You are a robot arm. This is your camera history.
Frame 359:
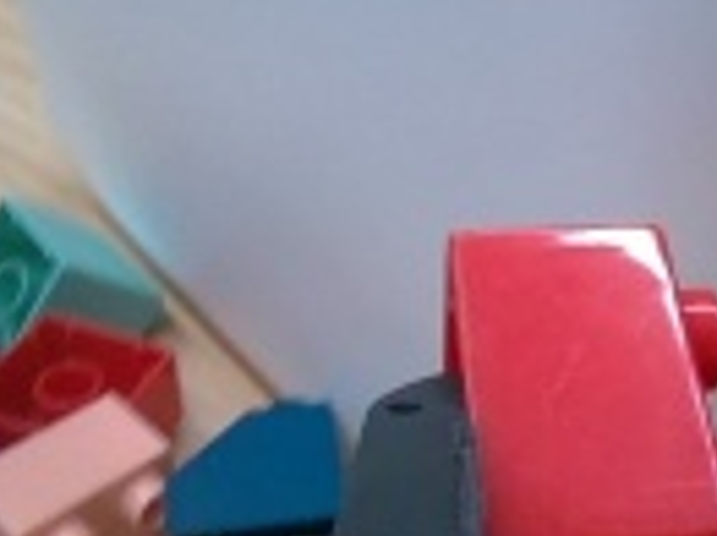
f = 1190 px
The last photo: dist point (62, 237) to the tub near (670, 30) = 18.5cm.
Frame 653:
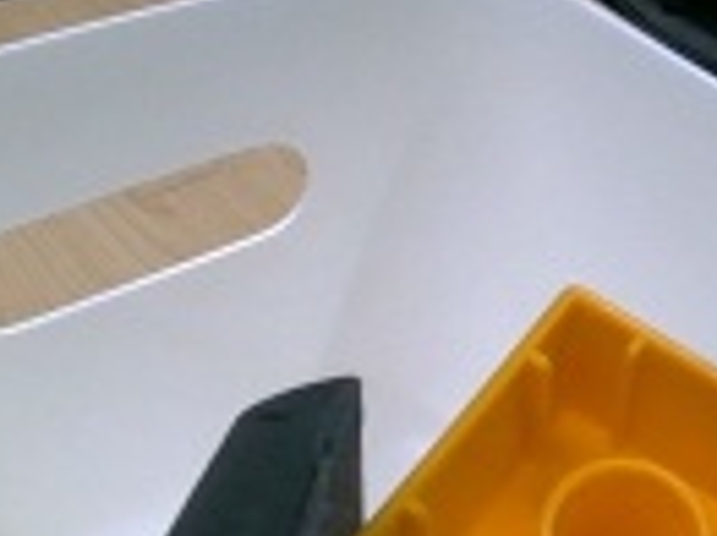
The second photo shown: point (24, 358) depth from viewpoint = 26.5cm.
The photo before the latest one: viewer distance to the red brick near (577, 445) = 9.0cm.
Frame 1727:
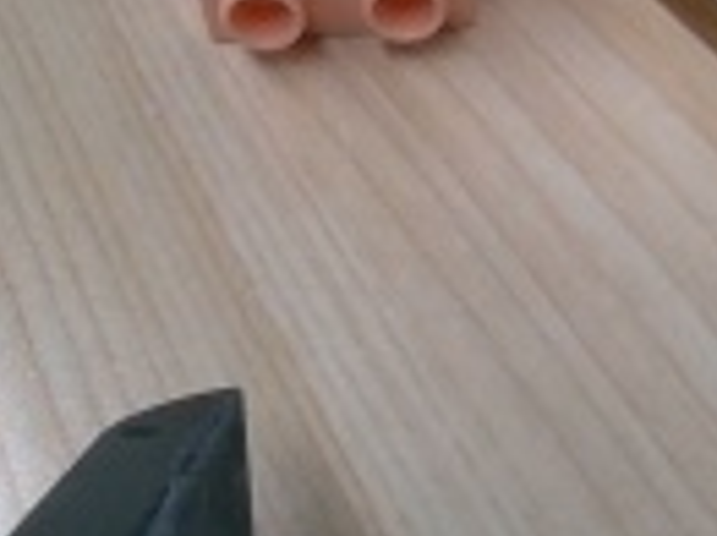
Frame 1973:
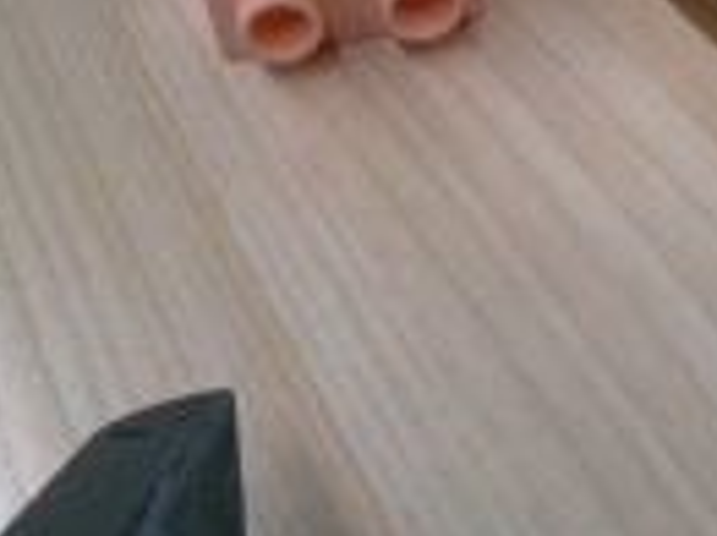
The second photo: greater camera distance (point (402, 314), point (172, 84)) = Point (402, 314).
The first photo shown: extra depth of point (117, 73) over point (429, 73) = 10.1cm.
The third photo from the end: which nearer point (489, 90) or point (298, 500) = Point (298, 500).
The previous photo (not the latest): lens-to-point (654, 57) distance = 14.2cm.
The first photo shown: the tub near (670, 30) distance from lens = 12.6cm.
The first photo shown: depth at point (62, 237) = 28.1cm.
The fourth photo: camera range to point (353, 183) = 13.4cm.
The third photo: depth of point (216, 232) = 13.3cm.
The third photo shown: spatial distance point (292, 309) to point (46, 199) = 3.2cm.
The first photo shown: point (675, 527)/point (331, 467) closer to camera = Point (675, 527).
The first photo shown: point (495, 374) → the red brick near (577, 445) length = 1.0cm.
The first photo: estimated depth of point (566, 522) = 8.6cm.
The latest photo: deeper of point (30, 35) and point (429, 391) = Point (30, 35).
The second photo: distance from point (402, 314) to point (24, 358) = 9.9cm.
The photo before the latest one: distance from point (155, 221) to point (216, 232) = 0.7cm.
